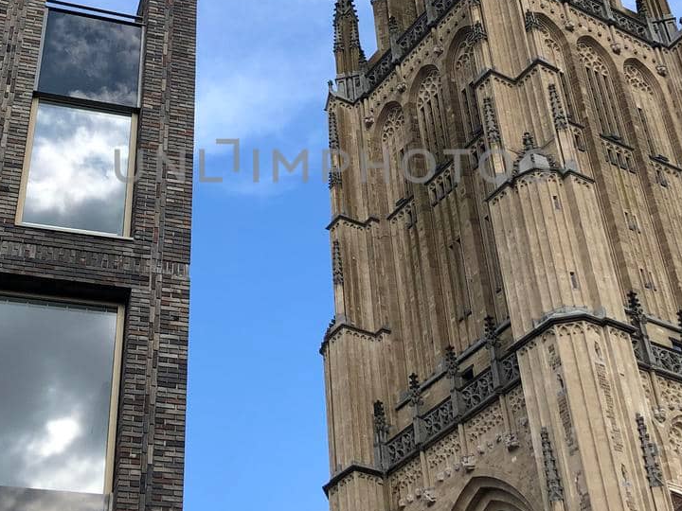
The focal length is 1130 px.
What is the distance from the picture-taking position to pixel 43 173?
41.9ft

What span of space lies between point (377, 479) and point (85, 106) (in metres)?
21.3

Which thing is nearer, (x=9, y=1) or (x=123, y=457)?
(x=123, y=457)

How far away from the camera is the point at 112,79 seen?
13.9 meters

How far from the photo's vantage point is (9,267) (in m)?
11.8

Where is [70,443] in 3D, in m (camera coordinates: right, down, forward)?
(-2.65, 1.83, 11.25)

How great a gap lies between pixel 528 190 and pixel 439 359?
659 cm

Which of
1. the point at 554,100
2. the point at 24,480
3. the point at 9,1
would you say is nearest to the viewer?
the point at 24,480

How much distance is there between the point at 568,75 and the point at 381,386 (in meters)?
11.7

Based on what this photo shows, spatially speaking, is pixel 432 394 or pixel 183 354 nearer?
pixel 183 354

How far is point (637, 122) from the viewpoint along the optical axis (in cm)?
3721

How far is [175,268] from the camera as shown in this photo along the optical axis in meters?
12.6

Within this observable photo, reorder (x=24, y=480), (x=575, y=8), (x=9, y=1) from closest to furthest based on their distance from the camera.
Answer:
(x=24, y=480)
(x=9, y=1)
(x=575, y=8)

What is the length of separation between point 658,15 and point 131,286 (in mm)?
34224

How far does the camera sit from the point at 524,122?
32288mm

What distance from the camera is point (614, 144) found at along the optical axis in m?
35.6

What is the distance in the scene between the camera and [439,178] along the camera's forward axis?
37.1 metres

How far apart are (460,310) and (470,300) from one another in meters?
0.66

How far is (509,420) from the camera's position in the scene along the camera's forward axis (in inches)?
1139

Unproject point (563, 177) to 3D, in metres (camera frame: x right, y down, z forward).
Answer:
(6.00, -2.12, 30.50)

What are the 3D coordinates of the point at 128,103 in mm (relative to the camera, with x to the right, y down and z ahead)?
(-2609, -1868, 13739)

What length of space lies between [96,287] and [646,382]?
63.1 feet

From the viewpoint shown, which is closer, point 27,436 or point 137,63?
point 27,436
